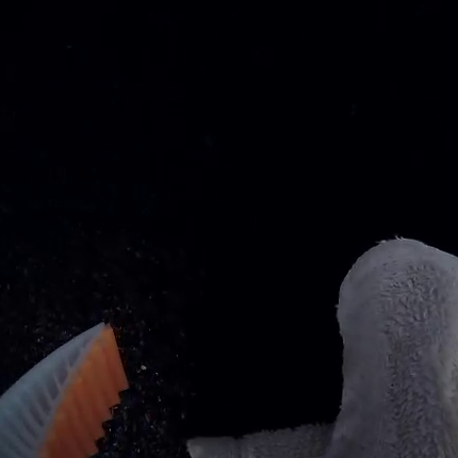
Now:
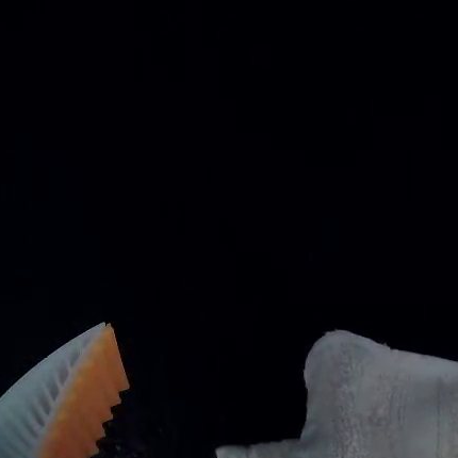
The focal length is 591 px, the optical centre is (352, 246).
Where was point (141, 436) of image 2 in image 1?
hidden
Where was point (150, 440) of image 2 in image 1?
hidden
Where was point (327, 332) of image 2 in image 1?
[381, 242]
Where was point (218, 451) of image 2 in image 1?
[192, 449]
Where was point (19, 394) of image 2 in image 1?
on the gripper
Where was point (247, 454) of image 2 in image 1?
[239, 455]
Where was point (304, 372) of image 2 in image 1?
[337, 309]
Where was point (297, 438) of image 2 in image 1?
[324, 424]
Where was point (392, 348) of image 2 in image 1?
out of view
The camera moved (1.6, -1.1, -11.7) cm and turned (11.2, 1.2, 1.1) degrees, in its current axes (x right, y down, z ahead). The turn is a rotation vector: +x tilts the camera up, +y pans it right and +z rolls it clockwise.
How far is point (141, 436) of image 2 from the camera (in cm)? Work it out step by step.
Match in image 1: hidden, so can't triangulate
Estimated depth ≈ 25.0 cm
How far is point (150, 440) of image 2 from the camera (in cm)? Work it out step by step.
Match in image 1: hidden, so can't triangulate
Estimated depth ≈ 25.0 cm
